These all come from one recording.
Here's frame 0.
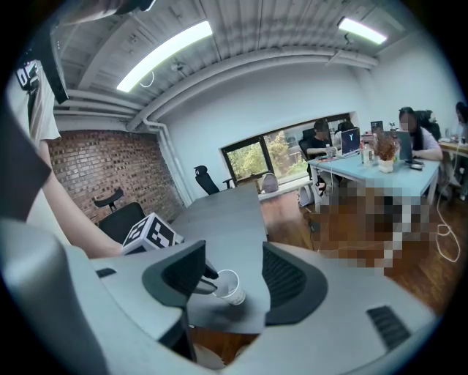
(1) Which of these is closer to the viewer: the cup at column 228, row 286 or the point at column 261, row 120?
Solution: The cup at column 228, row 286 is closest.
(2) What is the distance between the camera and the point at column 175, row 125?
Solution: I'd estimate 2.10 meters.
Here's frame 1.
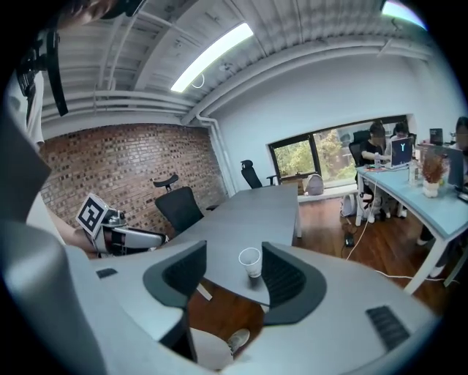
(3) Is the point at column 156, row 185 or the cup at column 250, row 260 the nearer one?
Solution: The cup at column 250, row 260 is nearer the lens.
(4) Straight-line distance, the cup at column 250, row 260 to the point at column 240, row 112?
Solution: 2.67 meters or so.
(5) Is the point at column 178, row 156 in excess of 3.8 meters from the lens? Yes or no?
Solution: no
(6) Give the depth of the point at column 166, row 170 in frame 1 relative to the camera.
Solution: It's roughly 1.74 meters from the lens.
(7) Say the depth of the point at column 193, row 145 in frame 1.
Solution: It's about 2.29 meters away.
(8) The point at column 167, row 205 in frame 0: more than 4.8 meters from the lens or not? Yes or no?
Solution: no
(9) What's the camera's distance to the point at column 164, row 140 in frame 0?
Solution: Its depth is about 1.98 meters.
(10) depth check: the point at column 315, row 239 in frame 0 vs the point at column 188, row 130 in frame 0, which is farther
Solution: The point at column 188, row 130 in frame 0 is the farther one.
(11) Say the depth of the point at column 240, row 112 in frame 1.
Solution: About 2.19 meters from the camera.
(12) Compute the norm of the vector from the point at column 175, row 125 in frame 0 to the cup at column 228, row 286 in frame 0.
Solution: Around 2.81 meters, point to point.
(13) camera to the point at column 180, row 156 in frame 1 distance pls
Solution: Approximately 2.02 meters.
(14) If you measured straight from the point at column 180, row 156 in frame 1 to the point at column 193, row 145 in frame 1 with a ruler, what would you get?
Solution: The distance is about 0.44 meters.
